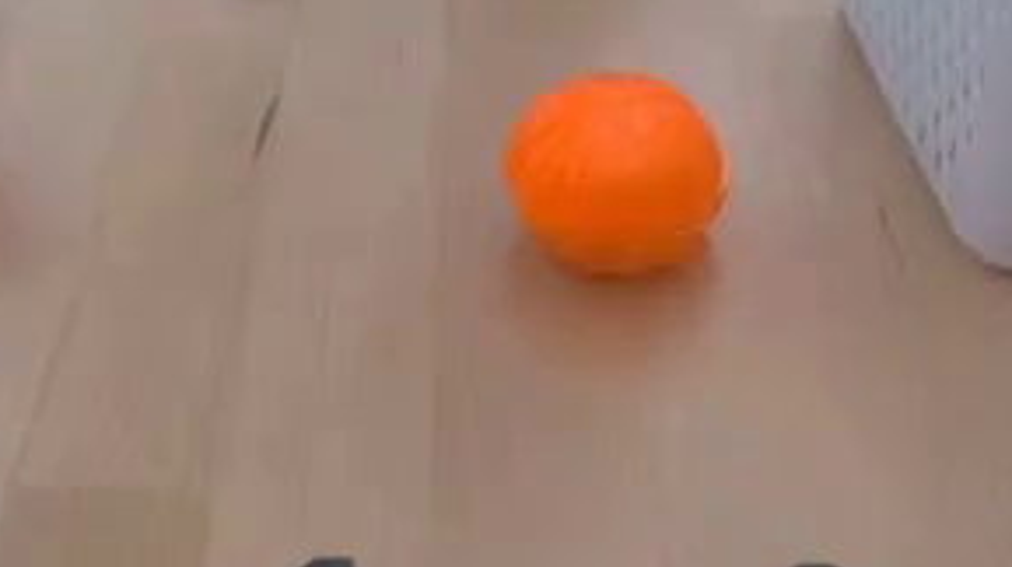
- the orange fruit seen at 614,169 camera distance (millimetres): 258
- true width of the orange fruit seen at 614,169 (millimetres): 52
